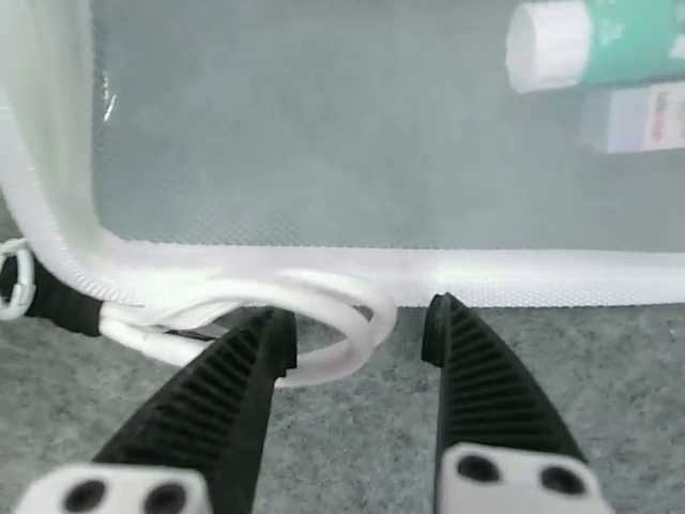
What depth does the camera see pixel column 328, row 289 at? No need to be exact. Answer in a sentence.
In camera coordinates, pixel column 328, row 289 has a depth of 136 mm.

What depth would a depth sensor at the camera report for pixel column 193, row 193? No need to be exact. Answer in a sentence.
The depth of pixel column 193, row 193 is 136 mm.

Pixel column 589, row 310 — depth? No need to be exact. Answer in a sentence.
Pixel column 589, row 310 has a depth from the camera of 151 mm.

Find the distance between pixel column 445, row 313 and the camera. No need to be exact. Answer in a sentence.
Pixel column 445, row 313 has a depth from the camera of 124 mm.

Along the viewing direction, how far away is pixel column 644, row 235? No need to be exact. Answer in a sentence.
The image puts pixel column 644, row 235 at a depth of 141 mm.

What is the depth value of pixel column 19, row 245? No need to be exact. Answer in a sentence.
Pixel column 19, row 245 has a depth from the camera of 143 mm.

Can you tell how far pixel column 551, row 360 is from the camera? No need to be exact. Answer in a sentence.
The depth of pixel column 551, row 360 is 159 mm.

